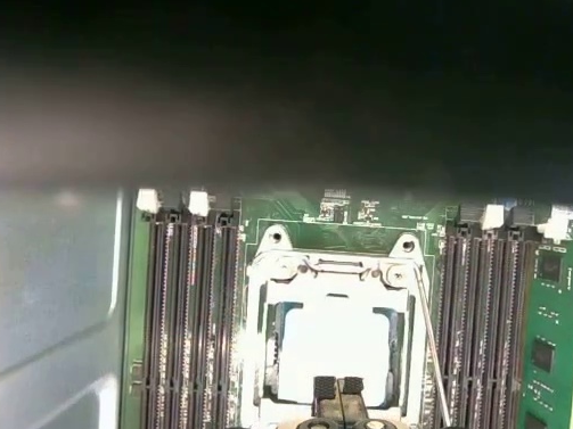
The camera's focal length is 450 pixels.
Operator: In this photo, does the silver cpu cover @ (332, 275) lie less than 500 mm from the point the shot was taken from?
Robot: Yes.
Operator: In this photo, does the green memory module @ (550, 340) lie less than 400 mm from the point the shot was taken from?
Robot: Yes.
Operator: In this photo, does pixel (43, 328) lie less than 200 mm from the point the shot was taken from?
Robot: Yes.
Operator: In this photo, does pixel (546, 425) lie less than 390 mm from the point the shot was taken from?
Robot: Yes.
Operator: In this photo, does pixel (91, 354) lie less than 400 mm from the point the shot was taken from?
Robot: Yes.
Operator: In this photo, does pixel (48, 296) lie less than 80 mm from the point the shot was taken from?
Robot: No.
